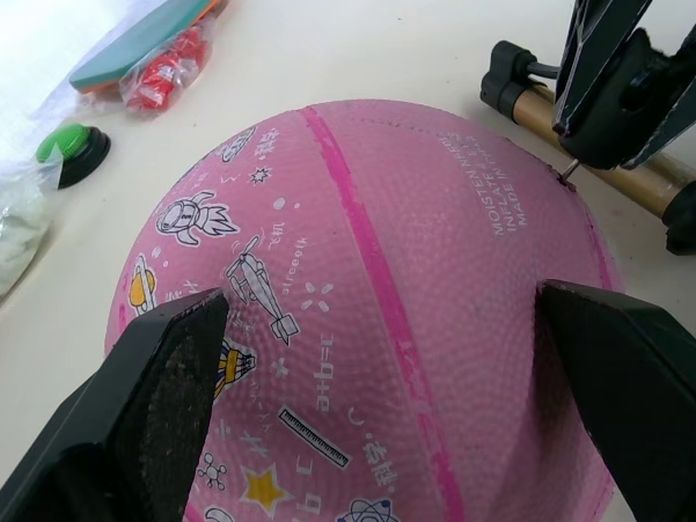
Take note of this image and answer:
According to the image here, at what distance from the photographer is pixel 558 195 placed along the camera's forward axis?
0.116 m

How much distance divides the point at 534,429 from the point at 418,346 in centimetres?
2.8

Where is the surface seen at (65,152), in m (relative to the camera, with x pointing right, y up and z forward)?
(-0.312, 0.120, 0.494)

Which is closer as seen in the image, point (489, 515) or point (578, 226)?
point (489, 515)

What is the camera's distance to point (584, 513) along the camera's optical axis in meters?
0.098

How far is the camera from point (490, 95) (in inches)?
12.37

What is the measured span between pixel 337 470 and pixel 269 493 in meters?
0.017

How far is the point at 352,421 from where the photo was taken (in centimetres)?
9.0

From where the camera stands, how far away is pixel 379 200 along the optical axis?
0.322 ft

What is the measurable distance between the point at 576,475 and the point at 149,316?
8.9 centimetres

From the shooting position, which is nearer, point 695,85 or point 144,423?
point 144,423

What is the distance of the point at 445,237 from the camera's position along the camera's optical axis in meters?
0.096

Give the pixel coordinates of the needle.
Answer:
(572, 167)

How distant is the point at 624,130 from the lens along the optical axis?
10.7cm

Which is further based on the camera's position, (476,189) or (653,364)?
(476,189)

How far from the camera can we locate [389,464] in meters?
0.089

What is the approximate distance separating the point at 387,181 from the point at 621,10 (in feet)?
0.205

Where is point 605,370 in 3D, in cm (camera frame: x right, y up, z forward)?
(4.4, -1.9, 7.7)
